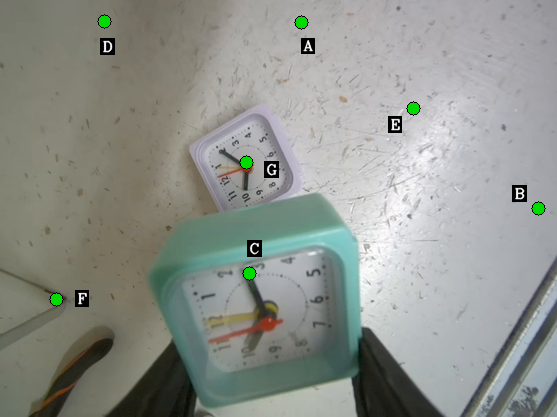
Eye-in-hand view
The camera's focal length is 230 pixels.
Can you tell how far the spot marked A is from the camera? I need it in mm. 168
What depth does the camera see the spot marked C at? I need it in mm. 73
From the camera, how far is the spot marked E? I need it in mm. 170
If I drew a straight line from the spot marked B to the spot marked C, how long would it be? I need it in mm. 222
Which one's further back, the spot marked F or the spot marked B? spot marked F
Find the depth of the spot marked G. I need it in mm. 155
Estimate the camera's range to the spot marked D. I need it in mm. 176
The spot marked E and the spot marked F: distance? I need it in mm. 325
